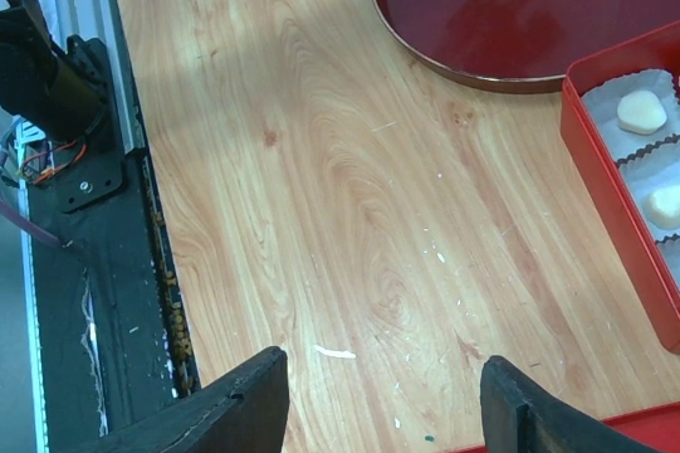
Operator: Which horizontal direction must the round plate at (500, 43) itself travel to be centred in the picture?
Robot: Left.
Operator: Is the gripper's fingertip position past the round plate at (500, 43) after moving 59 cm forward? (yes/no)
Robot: Yes.
